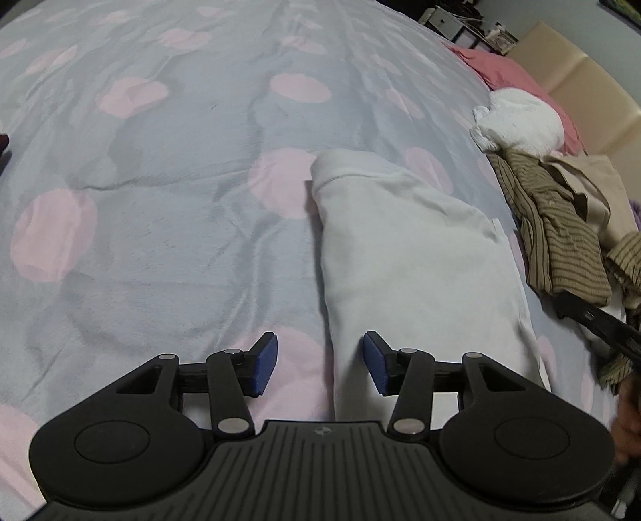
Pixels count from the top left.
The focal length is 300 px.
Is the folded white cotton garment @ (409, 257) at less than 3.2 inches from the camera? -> no
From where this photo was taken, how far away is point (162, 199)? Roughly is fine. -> ~6 inches
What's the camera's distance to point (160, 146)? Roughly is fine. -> ~7 inches
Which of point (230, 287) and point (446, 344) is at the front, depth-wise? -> point (230, 287)
